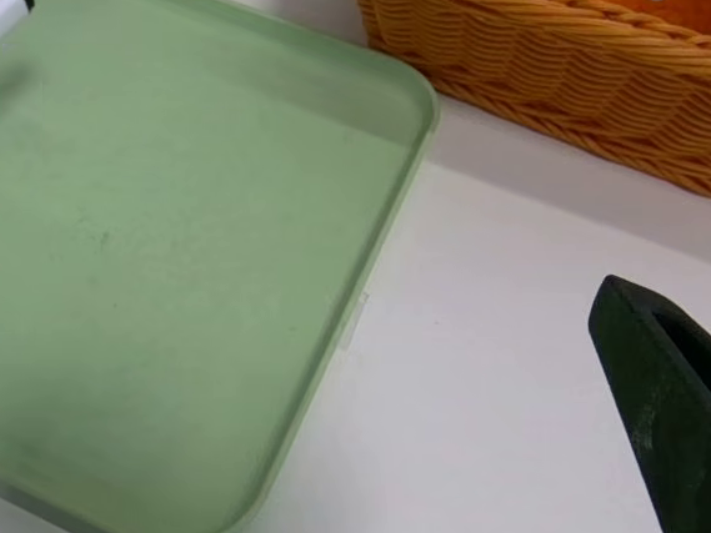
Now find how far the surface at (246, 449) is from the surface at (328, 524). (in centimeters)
4.0

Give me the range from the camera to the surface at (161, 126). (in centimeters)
37.9

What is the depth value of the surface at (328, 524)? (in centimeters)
28.6

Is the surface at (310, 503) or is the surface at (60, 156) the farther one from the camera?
surface at (60, 156)

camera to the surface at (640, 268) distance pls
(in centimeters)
38.4

